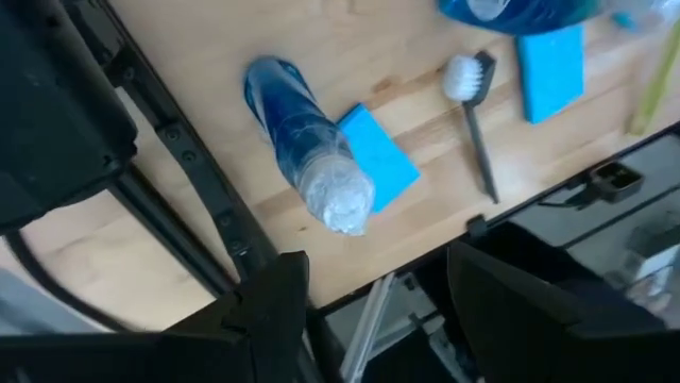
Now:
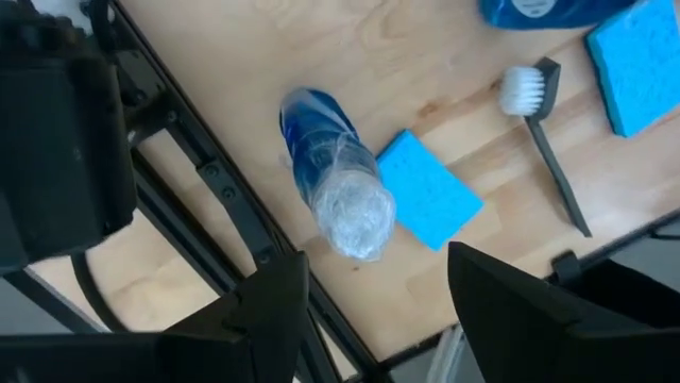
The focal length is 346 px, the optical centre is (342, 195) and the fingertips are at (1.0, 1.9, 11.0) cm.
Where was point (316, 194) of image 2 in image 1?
[304, 175]
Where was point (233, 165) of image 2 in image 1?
[192, 127]
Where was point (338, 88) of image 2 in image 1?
[301, 58]
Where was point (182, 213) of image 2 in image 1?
[135, 174]
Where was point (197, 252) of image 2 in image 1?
[151, 214]
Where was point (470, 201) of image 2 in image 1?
[409, 171]
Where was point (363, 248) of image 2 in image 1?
[349, 226]
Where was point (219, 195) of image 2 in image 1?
[179, 158]
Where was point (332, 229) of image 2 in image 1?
[322, 209]
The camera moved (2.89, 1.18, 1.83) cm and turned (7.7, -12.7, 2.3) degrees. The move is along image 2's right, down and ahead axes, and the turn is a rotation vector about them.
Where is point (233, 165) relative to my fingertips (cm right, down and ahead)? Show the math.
Match in image 1: (192, 127)
Lens distortion: small
Corrected for the turn = (192, 127) rotated by (-7.7, 12.7, -2.3) degrees = (277, 181)
Parallax in x = 277 − 233 = 44 px
Pixels from centre = 277 − 342 = -65 px
Depth = (focal length × move right − pixels from centre × move ahead) ÷ parallax = (346 × 2.89 − (-65) × 1.83) ÷ 44 = (999.94 − (-118.95)) ÷ 44 = 1118.89 ÷ 44 = 25.4 cm
Right of the camera = (x − centre x) × depth ÷ focal length = (233 − 342) × 25.4 ÷ 346 = -8.0 cm
Down from the camera = (y − centre y) × depth ÷ focal length = (165 − 195) × 25.4 ÷ 346 = -2.2 cm
Offset = (right, down, depth) − fingertips = (-8.0, -2.2, 25.4) − (1.0, 1.9, 11.0) = (-9.0, -4.1, 14.4) cm
If I closed now, would that point be between the fingertips? no
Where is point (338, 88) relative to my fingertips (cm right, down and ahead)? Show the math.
Match in image 1: (301, 58)
Lens distortion: small
Corrected for the turn = (301, 58) rotated by (-7.7, 12.7, -2.3) degrees = (374, 110)
Parallax in x = 374 − 338 = 36 px
Pixels from centre = 374 − 342 = 32 px
Depth = (focal length × move right − pixels from centre × move ahead) ÷ parallax = (346 × 2.89 − 32 × 1.83) ÷ 36 = (999.94 − 58.56) ÷ 36 = 941.38 ÷ 36 = 26.1 cm
Right of the camera = (x − centre x) × depth ÷ focal length = (338 − 342) × 26.1 ÷ 346 = -0.3 cm
Down from the camera = (y − centre y) × depth ÷ focal length = (88 − 195) × 26.1 ÷ 346 = -8.1 cm
Offset = (right, down, depth) − fingertips = (-0.3, -8.1, 26.1) − (1.0, 1.9, 11.0) = (-1.3, -10.0, 15.1) cm
If I closed now, would that point be between the fingertips? no
